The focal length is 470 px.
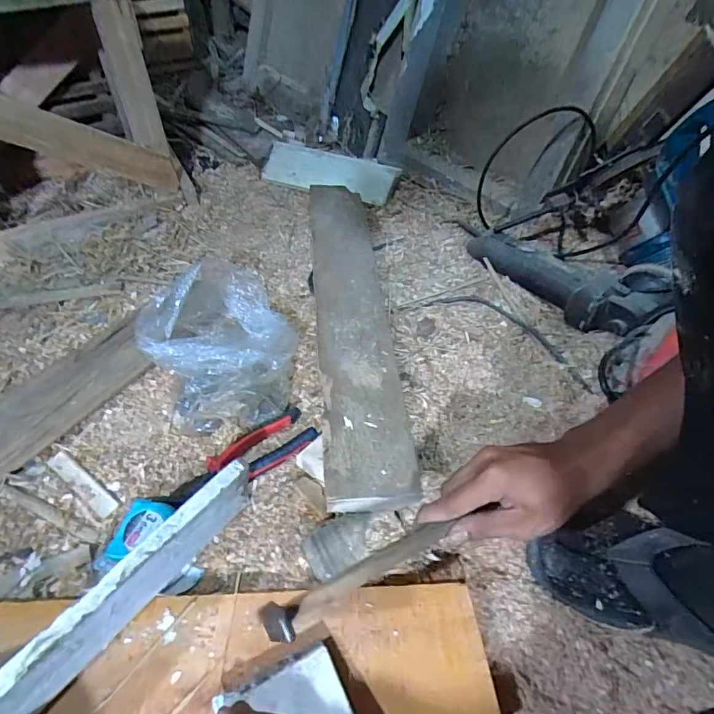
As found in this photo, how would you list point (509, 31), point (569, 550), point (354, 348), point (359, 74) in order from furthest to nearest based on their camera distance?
point (359, 74) → point (509, 31) → point (354, 348) → point (569, 550)

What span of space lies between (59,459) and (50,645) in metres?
0.265

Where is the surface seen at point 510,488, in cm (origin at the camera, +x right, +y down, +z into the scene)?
(12.0, 10.3, 36.5)

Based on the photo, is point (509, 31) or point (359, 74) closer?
point (509, 31)

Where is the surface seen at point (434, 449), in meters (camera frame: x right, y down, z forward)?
(0.090, 0.107, 0.540)

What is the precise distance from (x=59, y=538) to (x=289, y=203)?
2.146 ft

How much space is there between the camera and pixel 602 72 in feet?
2.066

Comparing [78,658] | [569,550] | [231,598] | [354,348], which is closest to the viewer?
[78,658]

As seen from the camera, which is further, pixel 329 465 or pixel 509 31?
pixel 509 31

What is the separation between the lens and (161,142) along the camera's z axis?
75.4cm

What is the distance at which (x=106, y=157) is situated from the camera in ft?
2.377

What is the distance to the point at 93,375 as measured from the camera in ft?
1.836

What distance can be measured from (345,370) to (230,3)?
1764 millimetres

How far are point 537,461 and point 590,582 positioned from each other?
16.7 cm

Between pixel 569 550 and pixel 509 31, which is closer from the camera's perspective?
pixel 569 550

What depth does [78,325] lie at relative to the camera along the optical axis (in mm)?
643

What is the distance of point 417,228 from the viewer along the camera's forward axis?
2.580 ft

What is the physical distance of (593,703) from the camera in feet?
1.296

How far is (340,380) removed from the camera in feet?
1.802

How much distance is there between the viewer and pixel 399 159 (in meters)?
0.892

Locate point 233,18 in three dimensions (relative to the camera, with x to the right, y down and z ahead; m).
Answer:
(-0.456, -1.254, 1.722)

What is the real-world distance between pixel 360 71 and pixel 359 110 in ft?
0.340

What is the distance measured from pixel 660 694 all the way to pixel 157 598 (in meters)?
0.445
